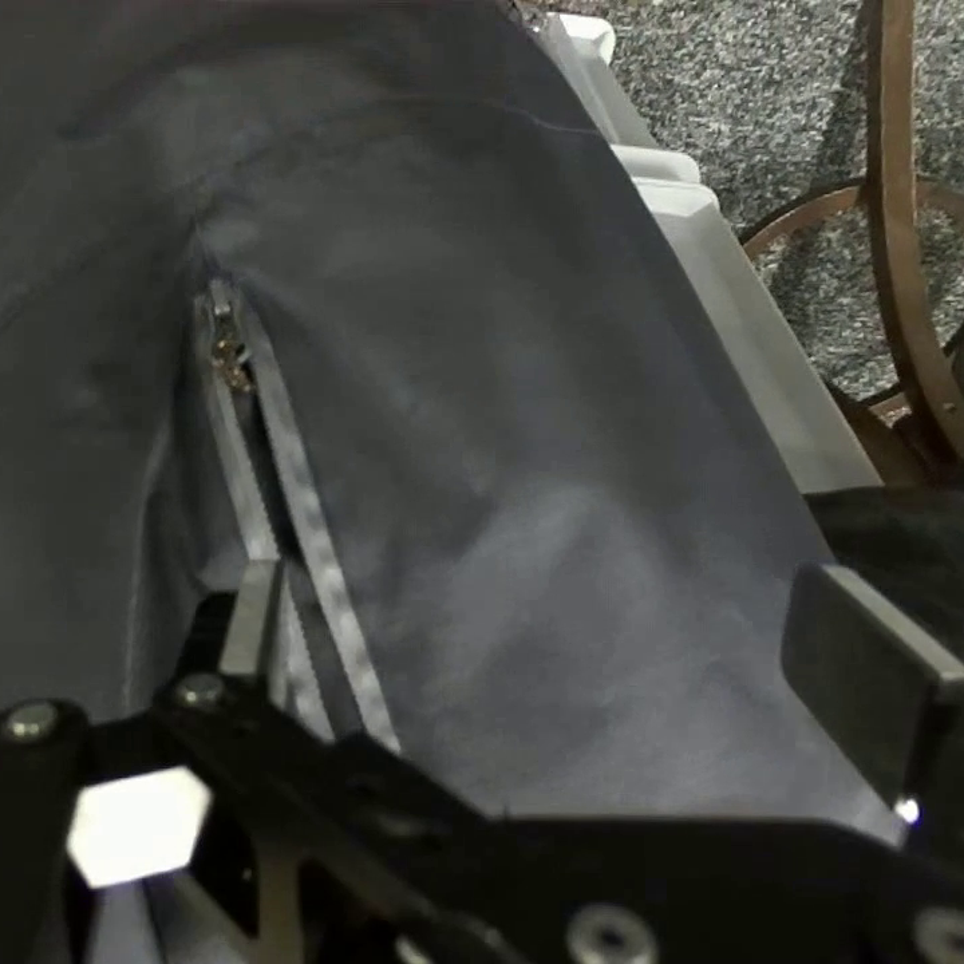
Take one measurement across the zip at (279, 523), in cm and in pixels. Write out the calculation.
Real size ≈ 1.6 cm
Edge pixels: (242, 535), (321, 510)
Size in pixels = √((321 − 242)² + (535 − 510)²) = 83 px
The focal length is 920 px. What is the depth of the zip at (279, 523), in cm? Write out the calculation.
Depth = focal length × real size ÷ size in pixels = 920 × 1.6 ÷ 83 = 17.7 cm
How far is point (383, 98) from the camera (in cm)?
19.6
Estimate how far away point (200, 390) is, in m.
0.185
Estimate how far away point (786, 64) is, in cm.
77.4
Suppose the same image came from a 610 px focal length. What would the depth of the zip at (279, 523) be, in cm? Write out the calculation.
Depth = focal length × real size ÷ size in pixels = 610 × 1.6 ÷ 83 = 11.8 cm
